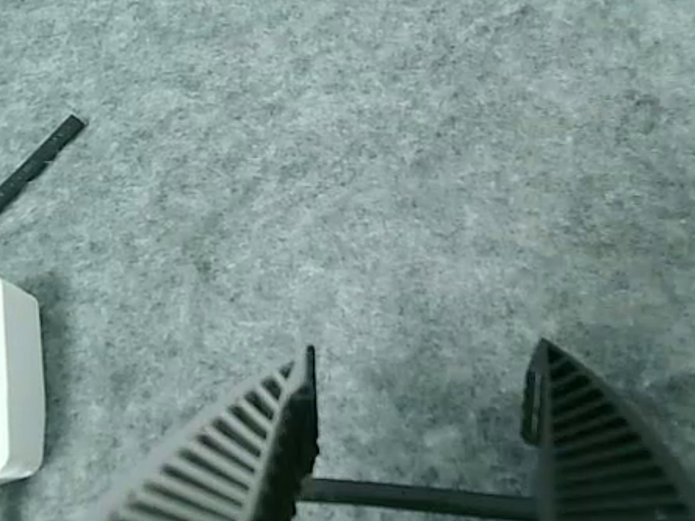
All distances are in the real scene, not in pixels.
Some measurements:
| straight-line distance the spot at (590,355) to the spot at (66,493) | 13.1 cm. |
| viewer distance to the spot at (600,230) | 17.9 cm. |
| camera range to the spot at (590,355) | 16.7 cm. |
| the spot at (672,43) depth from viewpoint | 19.7 cm. |
